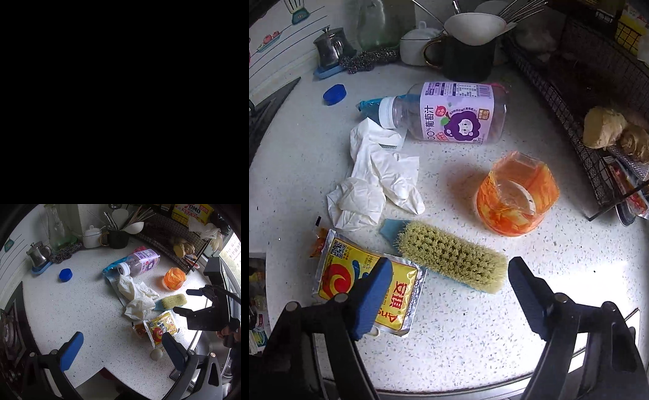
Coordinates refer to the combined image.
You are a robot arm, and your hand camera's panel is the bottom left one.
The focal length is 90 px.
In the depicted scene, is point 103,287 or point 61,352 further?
point 103,287

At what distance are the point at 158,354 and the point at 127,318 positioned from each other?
0.12 m

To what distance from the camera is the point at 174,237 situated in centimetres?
27.5

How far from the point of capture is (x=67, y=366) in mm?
63

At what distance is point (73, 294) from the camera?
0.23 metres

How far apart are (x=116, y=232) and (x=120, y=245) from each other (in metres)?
0.06

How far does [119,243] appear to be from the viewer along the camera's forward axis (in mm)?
283

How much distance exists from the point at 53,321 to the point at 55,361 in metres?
0.19

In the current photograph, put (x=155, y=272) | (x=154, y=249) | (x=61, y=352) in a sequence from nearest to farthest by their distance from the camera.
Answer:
(x=61, y=352) → (x=155, y=272) → (x=154, y=249)

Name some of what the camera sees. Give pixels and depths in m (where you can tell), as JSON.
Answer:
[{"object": "blue wrapper", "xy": [111, 270], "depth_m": 0.228}, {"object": "white lidded pot", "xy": [92, 238], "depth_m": 0.254}, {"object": "steel teapot", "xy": [37, 255]}, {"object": "dark utensil mug", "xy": [118, 239], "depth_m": 0.266}, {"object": "small white spoon", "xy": [156, 354], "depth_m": 0.183}, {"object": "blue bottle cap", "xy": [65, 274], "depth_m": 0.230}]

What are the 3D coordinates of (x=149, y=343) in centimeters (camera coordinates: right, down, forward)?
(6.5, 9.0, 19.7)

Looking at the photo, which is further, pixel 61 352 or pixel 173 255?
pixel 173 255

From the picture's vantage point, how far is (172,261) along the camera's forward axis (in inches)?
12.28

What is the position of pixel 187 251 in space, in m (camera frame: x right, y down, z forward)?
(0.243, -0.198, 0.233)

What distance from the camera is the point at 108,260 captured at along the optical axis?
0.28 m

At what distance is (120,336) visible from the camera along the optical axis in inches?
7.87

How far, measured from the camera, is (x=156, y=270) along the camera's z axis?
0.28 meters

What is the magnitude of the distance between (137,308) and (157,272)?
16.0cm
